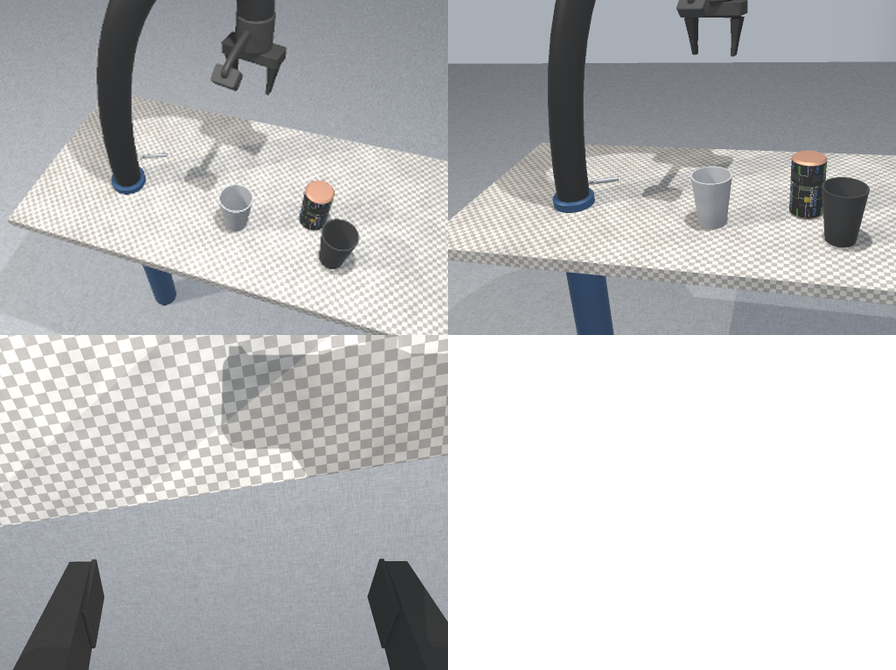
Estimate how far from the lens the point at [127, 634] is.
74.6 in.
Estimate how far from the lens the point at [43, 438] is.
18.3 in.
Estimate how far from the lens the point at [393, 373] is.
17.2 in.
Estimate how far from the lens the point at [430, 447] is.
19.0 in.
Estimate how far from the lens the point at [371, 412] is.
18.1 in.
